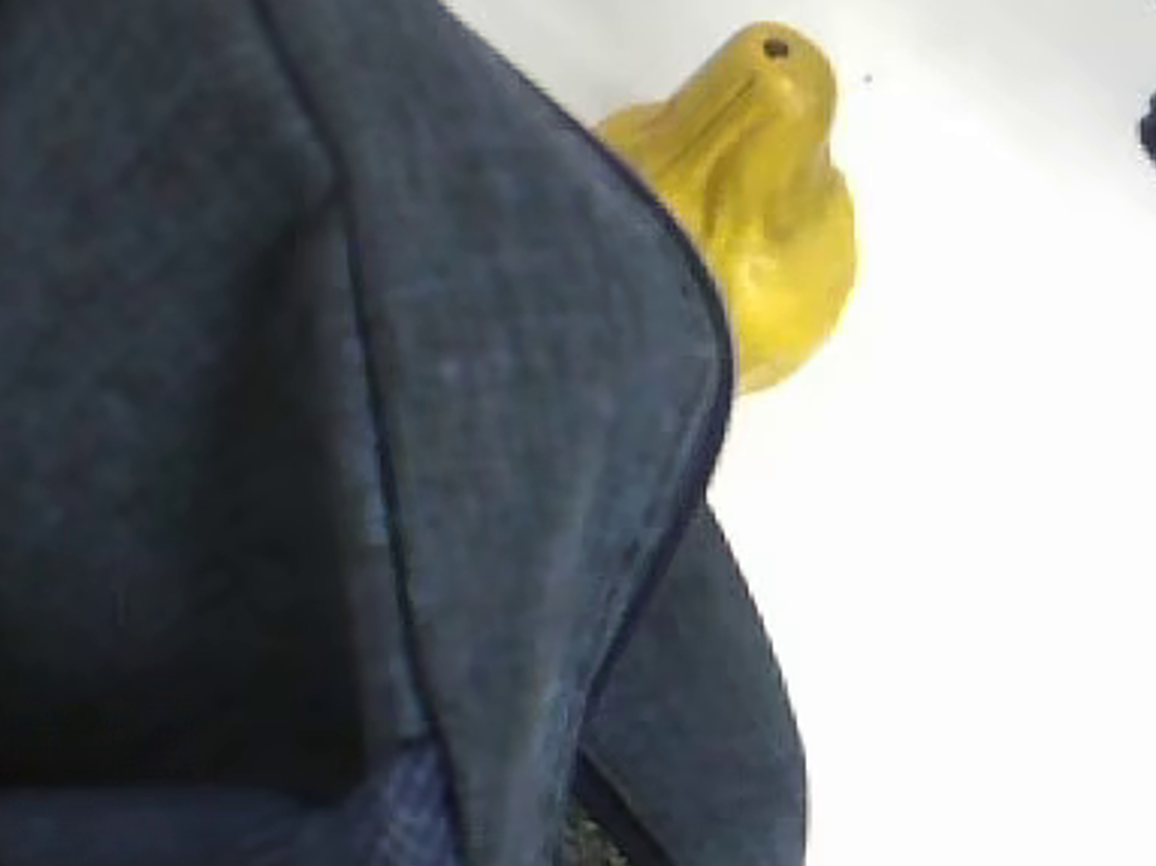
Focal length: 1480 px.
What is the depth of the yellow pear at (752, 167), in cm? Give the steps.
Actual size ~ 6.1 cm
Opposite edges: (699, 71), (835, 317)
Size in pixels = sqrt((835 - 699)**2 + (317 - 71)**2) = 281 px
Distance from the camera = focal length * actual size / size in pixels = 1480 * 6.1 / 281 = 32.1 cm
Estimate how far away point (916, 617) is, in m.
0.379
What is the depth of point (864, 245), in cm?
39.9
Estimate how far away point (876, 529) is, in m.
0.381
